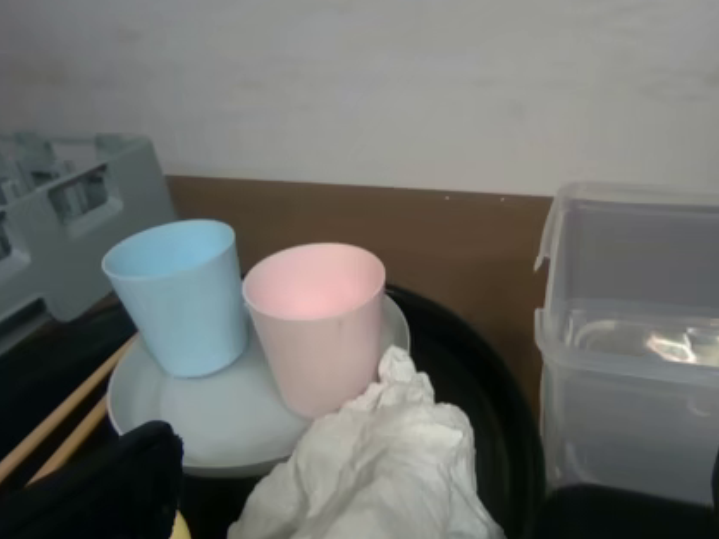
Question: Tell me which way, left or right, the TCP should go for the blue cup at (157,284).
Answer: left

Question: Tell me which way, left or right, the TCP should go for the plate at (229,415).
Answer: left

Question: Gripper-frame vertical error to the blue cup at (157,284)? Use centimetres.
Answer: 7.8 down

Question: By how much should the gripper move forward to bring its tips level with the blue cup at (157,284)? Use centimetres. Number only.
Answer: 20.5

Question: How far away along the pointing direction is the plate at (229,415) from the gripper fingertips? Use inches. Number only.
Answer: 7.5

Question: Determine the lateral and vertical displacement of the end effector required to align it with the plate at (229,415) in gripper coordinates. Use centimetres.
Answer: 13.1 left, 16.1 down

